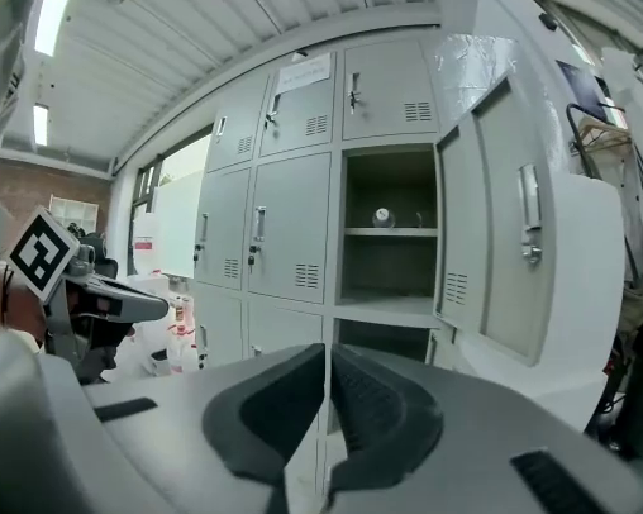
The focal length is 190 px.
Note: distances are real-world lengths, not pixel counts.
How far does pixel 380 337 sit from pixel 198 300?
31.49 inches

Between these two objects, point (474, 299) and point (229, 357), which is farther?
point (229, 357)

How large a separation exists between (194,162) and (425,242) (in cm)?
270.4

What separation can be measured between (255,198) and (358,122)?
39.2cm

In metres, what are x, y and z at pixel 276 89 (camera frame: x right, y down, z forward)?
(-0.177, -0.636, 0.574)

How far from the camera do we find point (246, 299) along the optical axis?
1.960ft

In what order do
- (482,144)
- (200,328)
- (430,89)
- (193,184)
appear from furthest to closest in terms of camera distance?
1. (193,184)
2. (200,328)
3. (430,89)
4. (482,144)

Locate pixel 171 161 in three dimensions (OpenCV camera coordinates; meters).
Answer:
(-2.330, -1.448, 2.330)

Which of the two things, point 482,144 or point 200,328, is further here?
point 200,328

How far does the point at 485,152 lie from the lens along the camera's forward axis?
24.2cm

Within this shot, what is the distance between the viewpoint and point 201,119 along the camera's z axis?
5.736 ft

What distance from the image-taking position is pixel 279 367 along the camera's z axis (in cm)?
8.0

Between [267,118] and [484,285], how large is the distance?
746 mm

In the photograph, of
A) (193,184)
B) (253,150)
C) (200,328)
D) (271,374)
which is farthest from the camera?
(193,184)

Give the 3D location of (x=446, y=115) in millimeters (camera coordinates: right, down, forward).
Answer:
(321, -364, 367)

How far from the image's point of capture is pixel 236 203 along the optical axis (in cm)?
62.2

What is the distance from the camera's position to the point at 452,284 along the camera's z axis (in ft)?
1.165

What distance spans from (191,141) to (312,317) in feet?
9.524

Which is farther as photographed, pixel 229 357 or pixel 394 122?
pixel 229 357

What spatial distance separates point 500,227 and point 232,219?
2.352 ft

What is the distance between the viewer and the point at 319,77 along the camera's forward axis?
505 mm

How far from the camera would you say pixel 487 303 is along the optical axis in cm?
24.5

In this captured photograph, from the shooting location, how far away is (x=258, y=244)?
578mm
